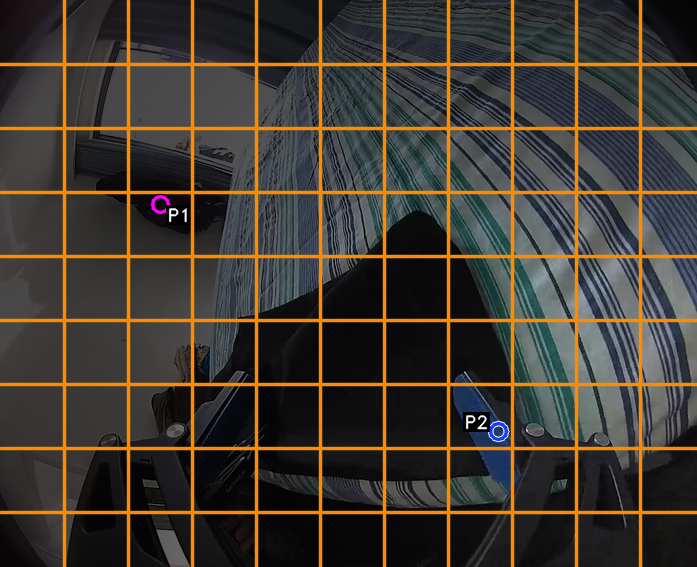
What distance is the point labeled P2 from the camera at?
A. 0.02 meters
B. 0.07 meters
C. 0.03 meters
B.

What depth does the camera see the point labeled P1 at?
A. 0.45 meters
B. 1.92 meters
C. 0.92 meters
B.

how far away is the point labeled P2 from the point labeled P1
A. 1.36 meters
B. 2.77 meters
B.

